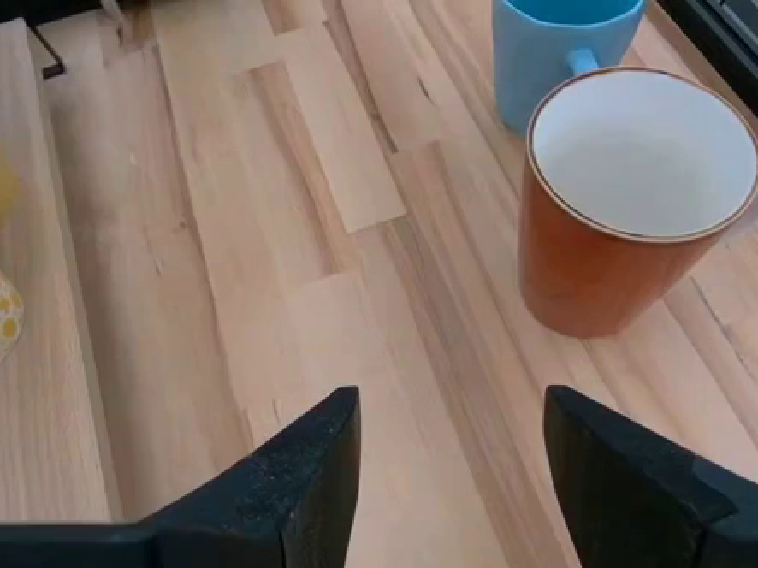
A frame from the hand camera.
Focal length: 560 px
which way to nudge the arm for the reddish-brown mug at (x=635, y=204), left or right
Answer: Right
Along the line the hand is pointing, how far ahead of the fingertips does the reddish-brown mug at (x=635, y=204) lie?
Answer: 12.6cm
